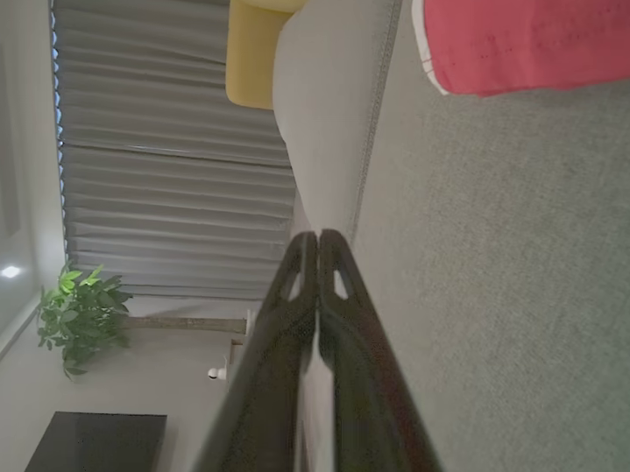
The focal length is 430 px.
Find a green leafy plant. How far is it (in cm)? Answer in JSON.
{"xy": [85, 312], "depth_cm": 320.3}
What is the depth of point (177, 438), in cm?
270.8
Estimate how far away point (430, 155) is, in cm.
26.5
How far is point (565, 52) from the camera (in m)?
0.119
